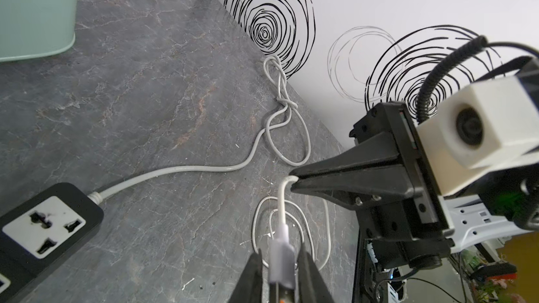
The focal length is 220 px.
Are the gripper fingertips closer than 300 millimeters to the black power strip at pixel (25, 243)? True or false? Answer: true
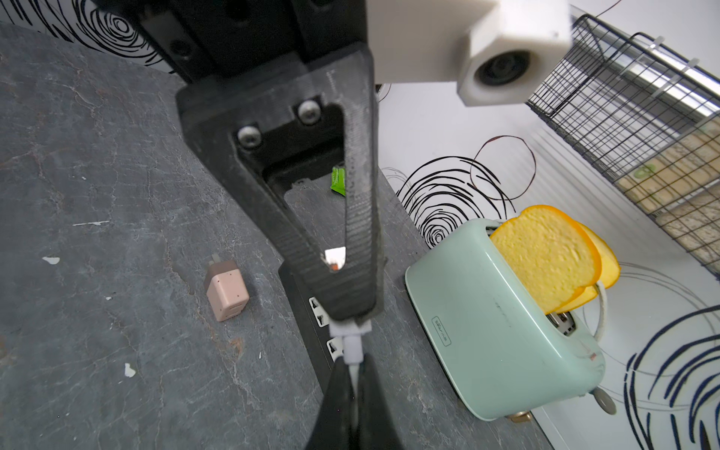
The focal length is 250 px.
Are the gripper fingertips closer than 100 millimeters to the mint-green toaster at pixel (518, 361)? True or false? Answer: false
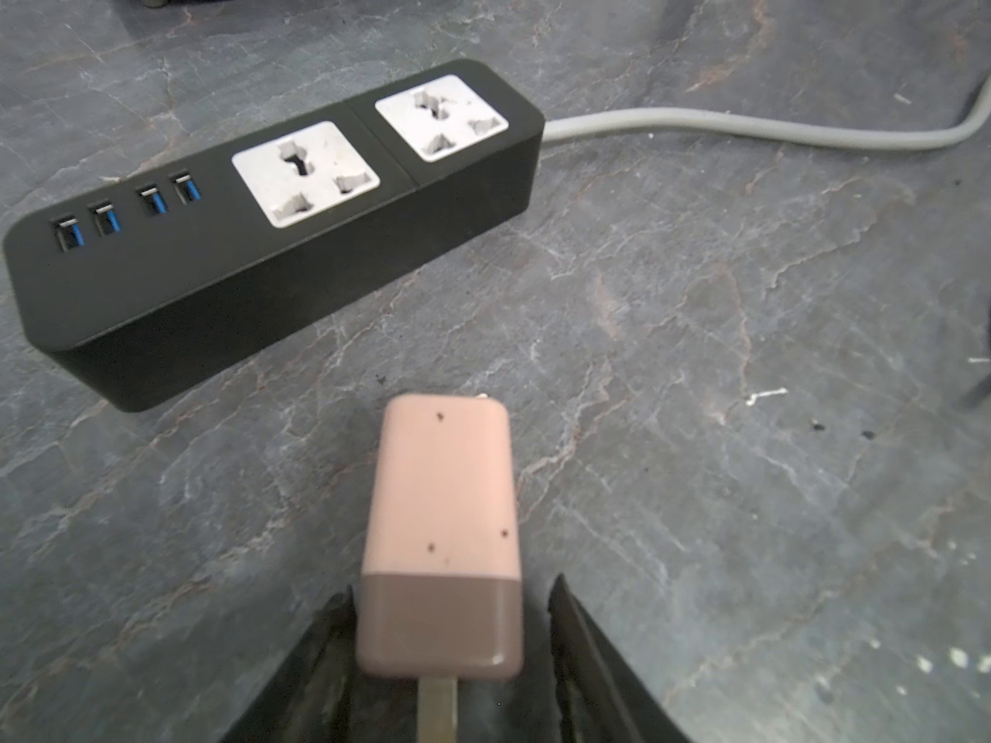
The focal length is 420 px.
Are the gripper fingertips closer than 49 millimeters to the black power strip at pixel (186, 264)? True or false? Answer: false
